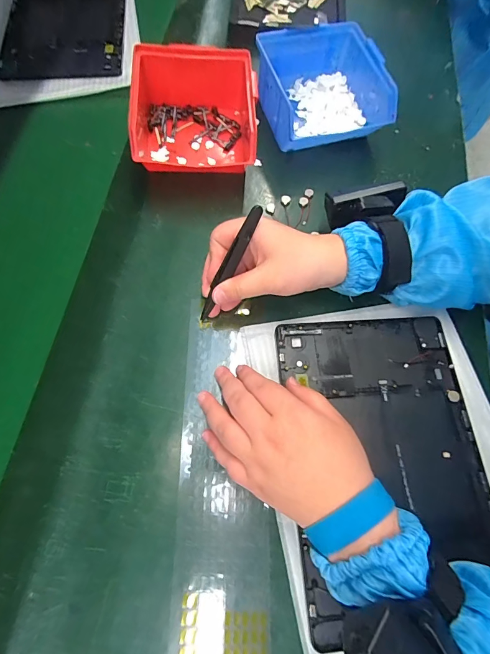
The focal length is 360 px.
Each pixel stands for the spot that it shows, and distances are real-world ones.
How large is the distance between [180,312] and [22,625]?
25.1 centimetres

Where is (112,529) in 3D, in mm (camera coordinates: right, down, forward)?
(-100, 152, 271)

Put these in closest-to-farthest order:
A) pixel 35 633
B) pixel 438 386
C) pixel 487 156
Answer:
pixel 35 633, pixel 438 386, pixel 487 156

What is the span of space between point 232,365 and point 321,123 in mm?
315

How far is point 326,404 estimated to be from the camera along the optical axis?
0.280m

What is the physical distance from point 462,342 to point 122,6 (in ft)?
2.034

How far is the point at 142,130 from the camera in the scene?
0.403 meters

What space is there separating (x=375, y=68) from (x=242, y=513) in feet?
1.516

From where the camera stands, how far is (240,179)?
404 millimetres

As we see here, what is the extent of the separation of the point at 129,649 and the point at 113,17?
70.3 cm

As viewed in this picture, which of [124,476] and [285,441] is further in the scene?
[124,476]

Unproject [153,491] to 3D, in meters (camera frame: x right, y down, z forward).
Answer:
(-0.071, 0.128, 0.281)

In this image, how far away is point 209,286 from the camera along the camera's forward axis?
31.8 cm

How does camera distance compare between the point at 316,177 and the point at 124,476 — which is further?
the point at 316,177

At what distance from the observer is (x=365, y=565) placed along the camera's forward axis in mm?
211

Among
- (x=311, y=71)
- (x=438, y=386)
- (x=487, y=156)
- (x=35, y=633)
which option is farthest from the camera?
(x=487, y=156)

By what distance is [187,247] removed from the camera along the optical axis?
365 millimetres

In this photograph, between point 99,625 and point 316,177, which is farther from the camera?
point 316,177

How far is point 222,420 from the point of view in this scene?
273 mm

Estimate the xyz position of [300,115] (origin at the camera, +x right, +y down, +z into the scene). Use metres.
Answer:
(0.067, -0.256, 0.437)

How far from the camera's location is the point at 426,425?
0.305m

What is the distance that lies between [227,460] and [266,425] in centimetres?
4.4

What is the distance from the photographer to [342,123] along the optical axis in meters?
0.429
